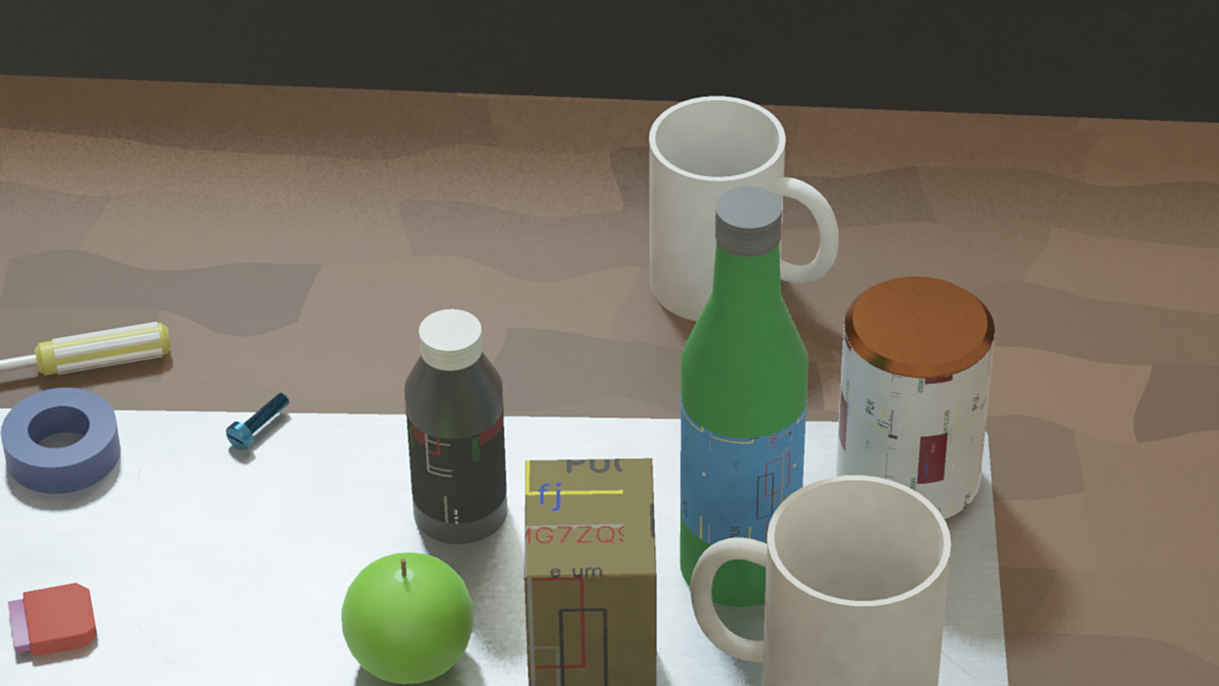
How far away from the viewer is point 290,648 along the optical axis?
1.547 metres

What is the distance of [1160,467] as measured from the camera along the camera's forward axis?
5.372 ft

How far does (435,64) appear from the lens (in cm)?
209.2

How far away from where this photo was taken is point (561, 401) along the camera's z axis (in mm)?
1678

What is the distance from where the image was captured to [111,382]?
169.3cm

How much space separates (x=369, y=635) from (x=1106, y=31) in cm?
76.8

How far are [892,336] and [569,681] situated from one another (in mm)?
241

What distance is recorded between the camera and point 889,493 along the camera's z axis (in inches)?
57.84

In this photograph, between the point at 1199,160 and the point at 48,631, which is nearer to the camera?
the point at 48,631

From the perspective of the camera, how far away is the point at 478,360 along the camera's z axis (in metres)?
1.541

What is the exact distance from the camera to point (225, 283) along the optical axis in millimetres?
1752

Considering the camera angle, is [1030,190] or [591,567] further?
[1030,190]

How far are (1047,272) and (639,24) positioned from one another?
413 mm

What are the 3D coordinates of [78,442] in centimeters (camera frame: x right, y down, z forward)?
(-27.3, 5.1, 162.9)

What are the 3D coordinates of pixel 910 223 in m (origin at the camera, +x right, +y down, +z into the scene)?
(0.170, -0.067, 1.785)

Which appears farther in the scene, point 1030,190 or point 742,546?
point 1030,190

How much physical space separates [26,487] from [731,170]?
1.373ft
